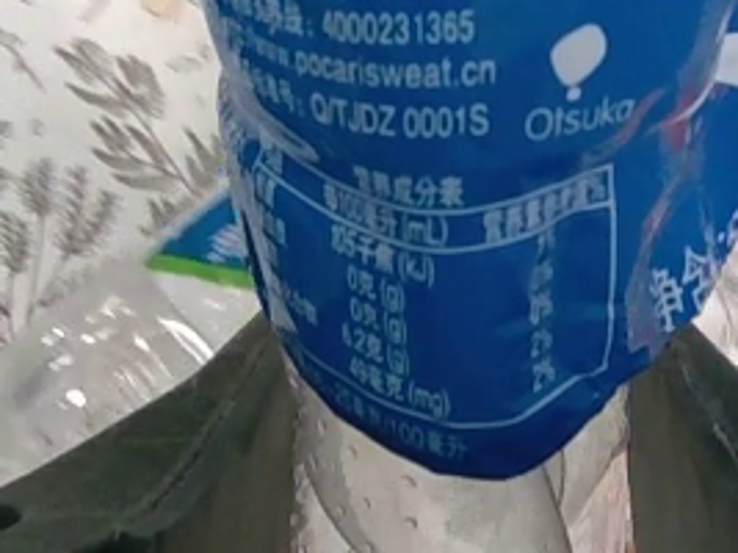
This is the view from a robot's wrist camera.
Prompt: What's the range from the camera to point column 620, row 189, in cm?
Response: 7.5 centimetres

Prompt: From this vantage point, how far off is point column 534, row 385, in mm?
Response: 79 millimetres

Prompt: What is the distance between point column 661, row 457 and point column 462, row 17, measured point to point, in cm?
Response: 6.2 centimetres

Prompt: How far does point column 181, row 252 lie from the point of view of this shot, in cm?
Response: 24.7 centimetres

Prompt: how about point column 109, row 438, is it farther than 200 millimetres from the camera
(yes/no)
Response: no

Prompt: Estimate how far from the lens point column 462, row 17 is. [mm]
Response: 66 millimetres

